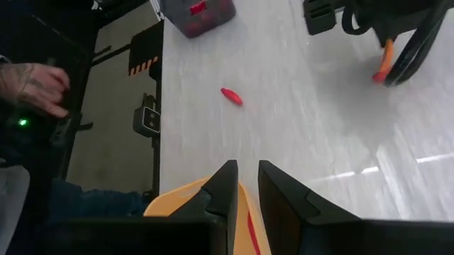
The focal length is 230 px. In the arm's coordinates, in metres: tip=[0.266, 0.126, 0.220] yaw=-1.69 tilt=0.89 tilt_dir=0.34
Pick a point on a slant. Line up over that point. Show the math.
Slant: at (384, 60)
Where the gripper would land: (318, 206)
Error right in the picture ≈ 0.110 m
Error up in the picture ≈ 0.179 m
Picture right, in the arm's axes = (cos(yaw), sin(yaw)) = (cos(-1.69), sin(-1.69)) = (-0.119, -0.993)
Picture up, in the arm's axes = (-sin(yaw), cos(yaw)) = (0.993, -0.119)
Move = error right × picture right + error up × picture up = 0.110 × (-0.119, -0.993) + 0.179 × (0.993, -0.119) = (0.165, -0.131) m
Target = tip + move = (0.266, 0.126) + (0.165, -0.131) = (0.431, -0.005) m
Distance to move = √(0.165² + (-0.131)²) = 0.211 m
Lined up before moving (within 0.02 m)? 0.211 ≥ 0.02, so no
